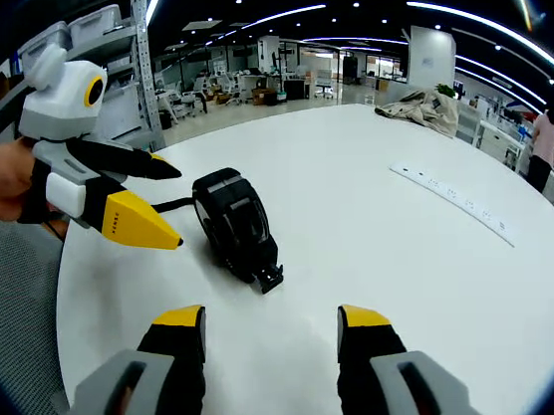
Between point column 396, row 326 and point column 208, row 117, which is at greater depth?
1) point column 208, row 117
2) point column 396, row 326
1) point column 208, row 117
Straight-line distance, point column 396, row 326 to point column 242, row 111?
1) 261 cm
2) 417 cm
2) 417 cm
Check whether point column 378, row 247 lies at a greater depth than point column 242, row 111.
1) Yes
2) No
2) No
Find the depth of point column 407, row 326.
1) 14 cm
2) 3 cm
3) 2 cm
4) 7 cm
1) 14 cm
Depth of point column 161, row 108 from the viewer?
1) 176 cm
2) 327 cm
2) 327 cm
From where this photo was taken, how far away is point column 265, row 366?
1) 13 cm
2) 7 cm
1) 13 cm
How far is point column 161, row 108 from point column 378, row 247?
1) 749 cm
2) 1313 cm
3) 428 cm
3) 428 cm
